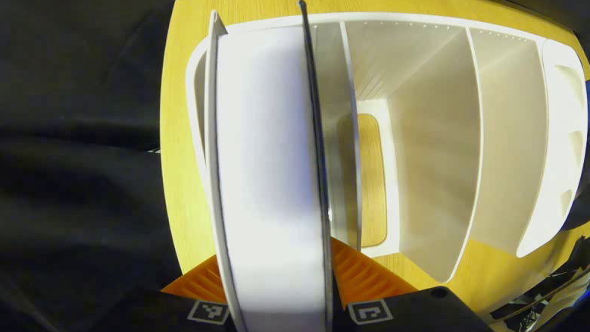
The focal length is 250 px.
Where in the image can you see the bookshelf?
[448,167]

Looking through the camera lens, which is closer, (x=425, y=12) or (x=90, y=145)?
(x=425, y=12)

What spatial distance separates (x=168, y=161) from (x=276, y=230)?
28.1 centimetres

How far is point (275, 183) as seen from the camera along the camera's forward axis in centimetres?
7.3

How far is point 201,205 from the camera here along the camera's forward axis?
0.982 ft

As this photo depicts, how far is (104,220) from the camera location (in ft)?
1.336

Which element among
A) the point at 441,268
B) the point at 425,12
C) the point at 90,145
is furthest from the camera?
the point at 90,145

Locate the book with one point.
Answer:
[270, 182]

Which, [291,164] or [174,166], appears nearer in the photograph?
[291,164]

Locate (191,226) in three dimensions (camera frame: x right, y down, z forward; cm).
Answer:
(-14.1, 9.7, 30.3)

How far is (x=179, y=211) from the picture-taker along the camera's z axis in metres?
0.303

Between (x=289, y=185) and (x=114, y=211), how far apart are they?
0.552 meters

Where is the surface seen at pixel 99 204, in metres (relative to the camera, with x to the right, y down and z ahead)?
(-0.422, 0.109, 0.398)

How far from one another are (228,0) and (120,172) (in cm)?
45.3

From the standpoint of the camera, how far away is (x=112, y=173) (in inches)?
16.70

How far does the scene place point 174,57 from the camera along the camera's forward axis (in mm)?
278

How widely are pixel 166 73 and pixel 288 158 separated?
0.310 metres

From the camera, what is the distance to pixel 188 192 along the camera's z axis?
29.9cm

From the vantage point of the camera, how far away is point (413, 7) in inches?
10.08
